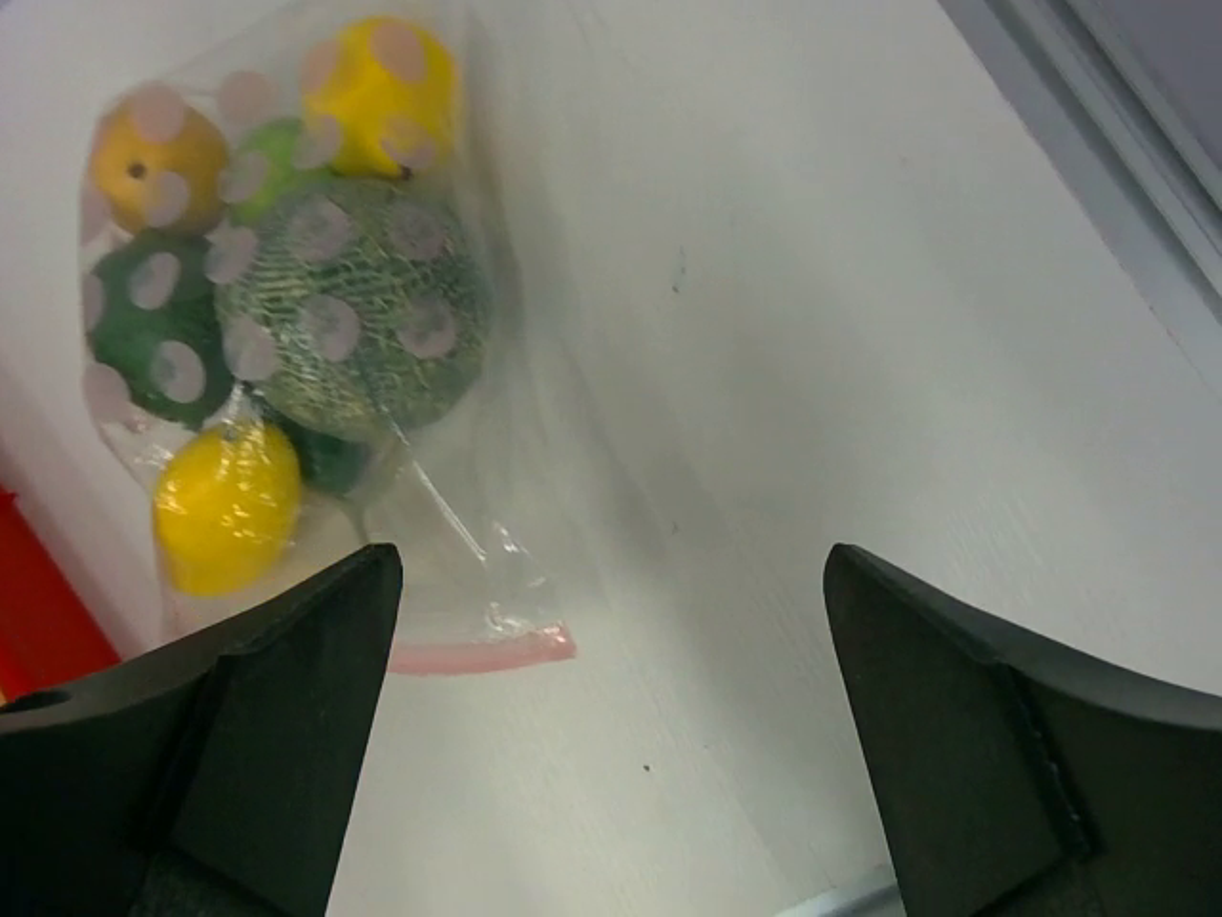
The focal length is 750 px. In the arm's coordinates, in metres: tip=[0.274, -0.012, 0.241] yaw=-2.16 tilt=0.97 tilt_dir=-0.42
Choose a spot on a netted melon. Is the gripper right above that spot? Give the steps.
Netted melon: pixel (350, 297)
Going straight down, the gripper lands at: (729, 539)
Error right in the picture ≈ -0.135 m
Error up in the picture ≈ 0.099 m
Picture right, in the arm's axes = (cos(yaw), sin(yaw)) = (cos(-2.16), sin(-2.16)) = (-0.556, -0.831)
Picture up, in the arm's axes = (-sin(yaw), cos(yaw)) = (0.831, -0.556)
Move = error right × picture right + error up × picture up = -0.135 × (-0.556, -0.831) + 0.099 × (0.831, -0.556) = (0.157, 0.057) m
New position = tip + move = (0.274, -0.012) + (0.157, 0.057) = (0.431, 0.045) m
Length of the move = √(0.157² + 0.057²) = 0.167 m
Lined up (within 0.02 m)? 0.167 ≥ 0.02, so no
